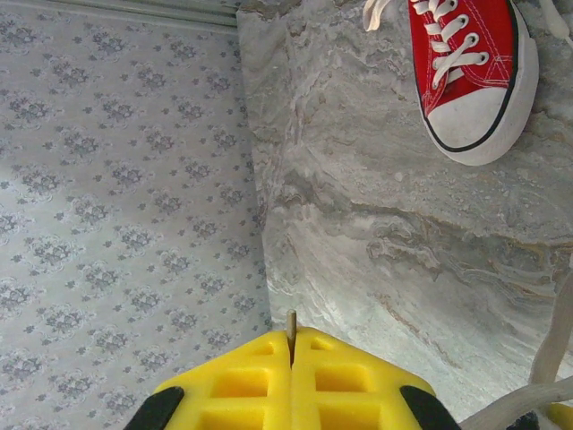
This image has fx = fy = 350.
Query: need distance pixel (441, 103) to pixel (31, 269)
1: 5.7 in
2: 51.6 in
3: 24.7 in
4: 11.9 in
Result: 3
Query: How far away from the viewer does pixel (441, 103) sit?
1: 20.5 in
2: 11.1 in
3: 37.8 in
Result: 2
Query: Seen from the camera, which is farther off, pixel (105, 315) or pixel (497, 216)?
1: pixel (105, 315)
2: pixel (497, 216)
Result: 1
